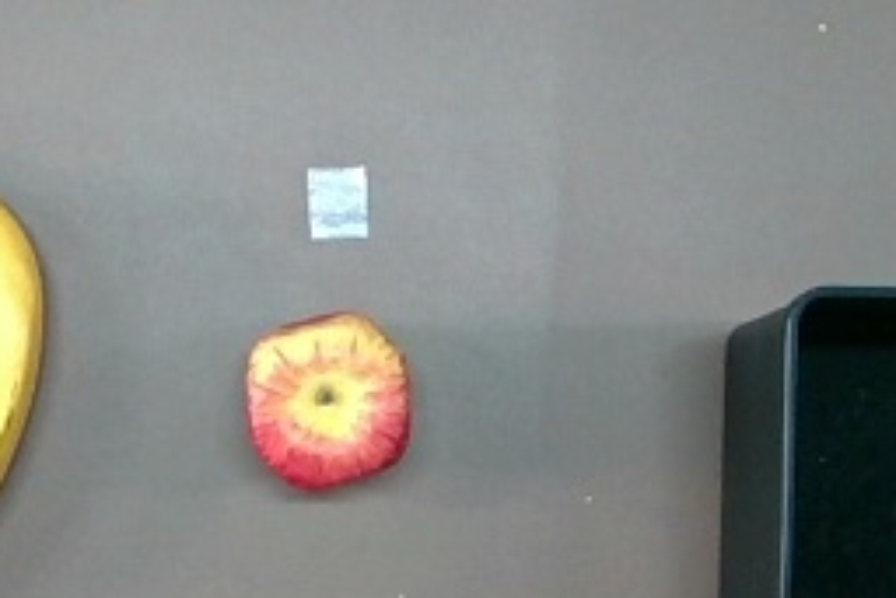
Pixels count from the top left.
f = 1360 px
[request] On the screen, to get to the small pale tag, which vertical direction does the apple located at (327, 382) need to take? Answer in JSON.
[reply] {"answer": "up"}
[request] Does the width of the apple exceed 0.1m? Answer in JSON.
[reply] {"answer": false}
